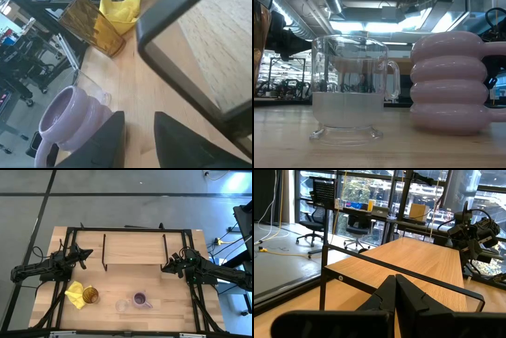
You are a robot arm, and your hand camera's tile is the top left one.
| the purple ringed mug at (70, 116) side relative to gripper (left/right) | left |
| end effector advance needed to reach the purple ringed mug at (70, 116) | 15.2 cm |
